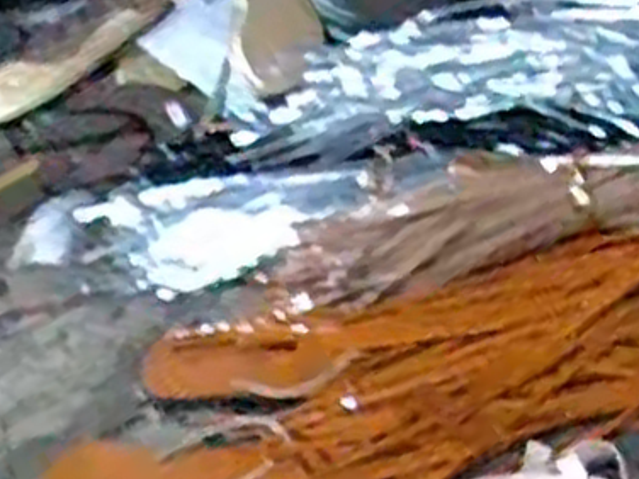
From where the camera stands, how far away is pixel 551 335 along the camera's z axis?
91.1 cm

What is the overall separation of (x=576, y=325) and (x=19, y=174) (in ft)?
1.868

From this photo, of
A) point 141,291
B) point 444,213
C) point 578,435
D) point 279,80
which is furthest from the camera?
point 279,80

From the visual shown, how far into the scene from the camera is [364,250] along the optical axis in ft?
3.379

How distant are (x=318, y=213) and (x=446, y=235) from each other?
5.82 inches

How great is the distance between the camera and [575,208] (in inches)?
38.29

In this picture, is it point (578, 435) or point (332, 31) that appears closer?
point (578, 435)

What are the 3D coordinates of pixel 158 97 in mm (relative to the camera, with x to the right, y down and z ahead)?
(-160, -143, 1286)

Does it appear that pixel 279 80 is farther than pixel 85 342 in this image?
Yes

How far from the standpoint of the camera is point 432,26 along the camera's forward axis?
1212mm

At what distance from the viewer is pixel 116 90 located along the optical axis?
1.310m

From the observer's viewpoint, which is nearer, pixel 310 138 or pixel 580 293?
pixel 580 293

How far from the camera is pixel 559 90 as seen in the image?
3.608 ft

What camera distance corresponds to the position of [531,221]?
0.982 m

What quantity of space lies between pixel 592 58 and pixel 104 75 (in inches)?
20.57

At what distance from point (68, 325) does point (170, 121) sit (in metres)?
0.247

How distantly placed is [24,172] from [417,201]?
16.47 inches

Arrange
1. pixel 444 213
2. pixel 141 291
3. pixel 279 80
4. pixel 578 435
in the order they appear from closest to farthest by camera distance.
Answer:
pixel 578 435 → pixel 444 213 → pixel 141 291 → pixel 279 80

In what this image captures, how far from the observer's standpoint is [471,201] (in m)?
0.998

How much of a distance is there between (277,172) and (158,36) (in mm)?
300

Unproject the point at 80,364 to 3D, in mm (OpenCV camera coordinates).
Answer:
(-199, 105, 1075)

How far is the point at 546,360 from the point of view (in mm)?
913

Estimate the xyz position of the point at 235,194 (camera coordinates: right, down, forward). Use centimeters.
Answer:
(-7.6, -4.1, 116.1)
